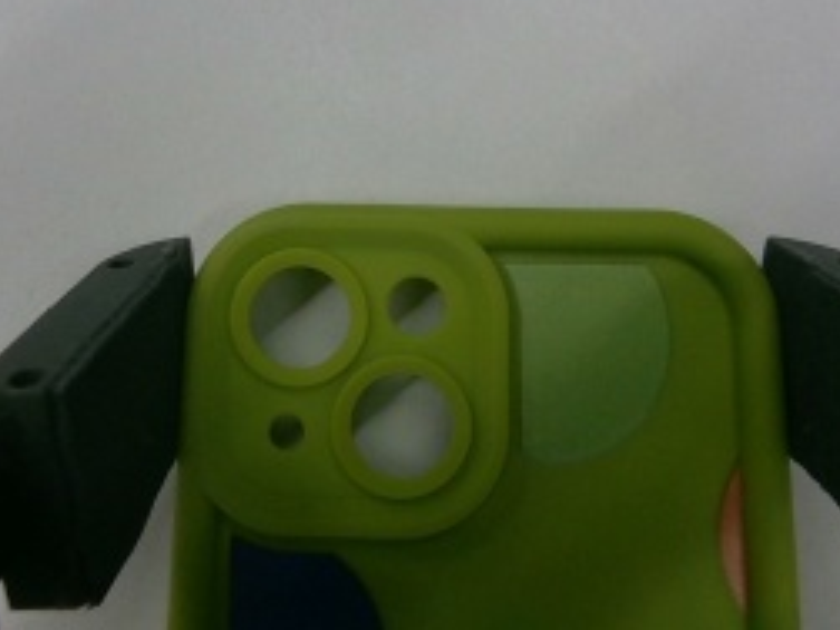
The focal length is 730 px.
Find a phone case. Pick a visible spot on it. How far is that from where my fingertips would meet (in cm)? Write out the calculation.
Where the fingertips would meet: pixel (476, 276), depth ≈ 11.4 cm
Phone case: pixel (480, 447), depth ≈ 7.9 cm
Ahead = object depth - fingertip depth = 7.9 - 11.4 = -3.5 cm
Right of the fingertips ≈ -0.2 cm
Down from the fingertips ≈ 1.6 cm
Distance = sqrt(ahead^2 + right^2 + down^2) = sqrt((-3.5)^2 + (-0.2)^2 + 1.6^2) = 3.9 cm
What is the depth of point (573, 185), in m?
0.112
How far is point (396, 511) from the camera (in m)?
0.079
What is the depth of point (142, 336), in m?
0.074
